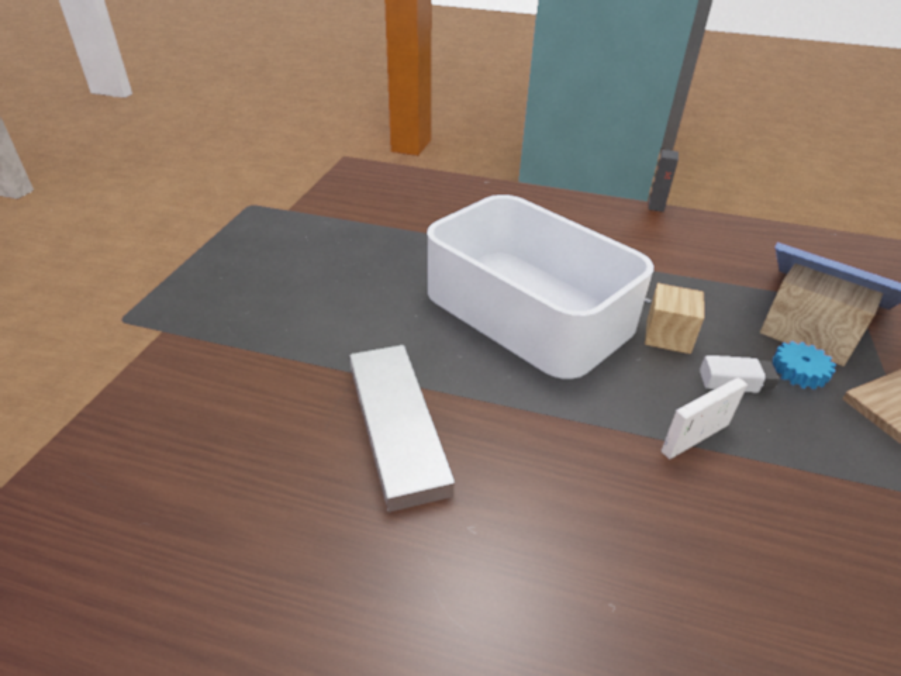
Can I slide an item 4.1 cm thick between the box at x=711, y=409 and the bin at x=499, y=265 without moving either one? yep
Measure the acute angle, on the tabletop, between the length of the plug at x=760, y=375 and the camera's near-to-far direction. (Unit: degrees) approx. 87 deg
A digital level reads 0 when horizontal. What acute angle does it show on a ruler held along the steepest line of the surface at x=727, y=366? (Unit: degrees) approx. 2 deg
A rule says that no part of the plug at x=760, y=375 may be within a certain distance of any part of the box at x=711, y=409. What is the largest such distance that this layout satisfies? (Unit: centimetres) approx. 2.9 cm
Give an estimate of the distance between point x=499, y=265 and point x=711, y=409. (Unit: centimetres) approx. 24.9 cm
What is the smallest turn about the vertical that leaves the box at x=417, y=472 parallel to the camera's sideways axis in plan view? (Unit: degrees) approx. 73 deg
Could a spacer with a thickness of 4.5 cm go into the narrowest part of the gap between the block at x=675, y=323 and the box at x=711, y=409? yep
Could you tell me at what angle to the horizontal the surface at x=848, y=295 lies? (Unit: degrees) approx. 0 deg
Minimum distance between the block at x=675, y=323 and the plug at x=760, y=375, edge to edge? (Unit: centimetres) approx. 2.0 cm
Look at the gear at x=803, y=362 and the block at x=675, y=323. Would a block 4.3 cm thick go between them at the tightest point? yep
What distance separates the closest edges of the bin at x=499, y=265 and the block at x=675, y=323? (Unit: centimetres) approx. 0.9 cm
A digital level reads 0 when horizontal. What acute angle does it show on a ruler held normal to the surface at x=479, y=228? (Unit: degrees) approx. 0 deg
